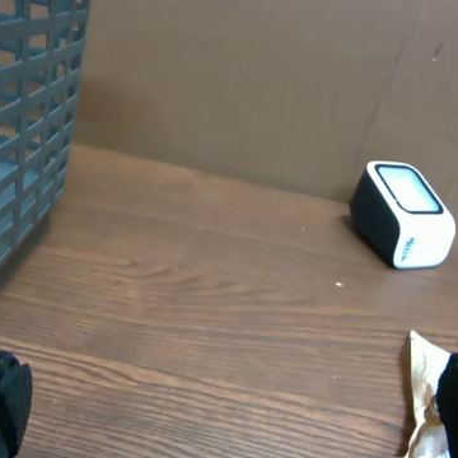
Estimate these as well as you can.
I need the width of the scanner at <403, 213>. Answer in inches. 5.6
